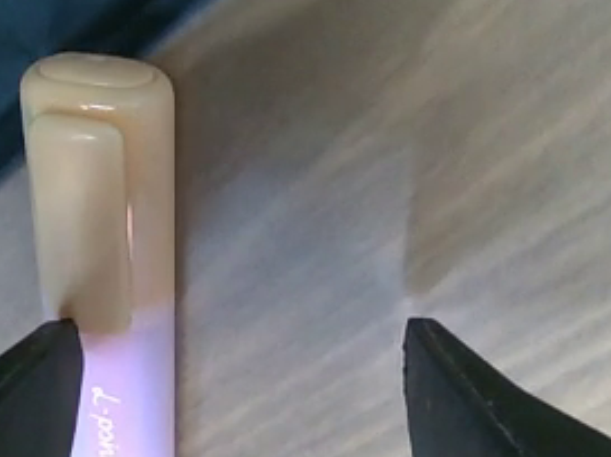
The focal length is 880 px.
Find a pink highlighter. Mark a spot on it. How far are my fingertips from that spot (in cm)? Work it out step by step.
Where the fingertips would meet: pixel (238, 338), depth: about 14.9 cm
Pink highlighter: pixel (97, 110), depth: about 13.3 cm
Forward = object depth - fingertip depth = 13.3 - 14.9 = -1.6 cm
Right of the fingertips: about -2.1 cm
Down from the fingertips: about -3.6 cm
Distance = sqrt(forward^2 + right^2 + down^2) = sqrt((-1.6)^2 + (-2.1)^2 + (-3.6)^2) = 4.5 cm
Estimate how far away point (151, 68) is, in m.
0.137
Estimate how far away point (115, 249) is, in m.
0.145
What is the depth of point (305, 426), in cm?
18.0
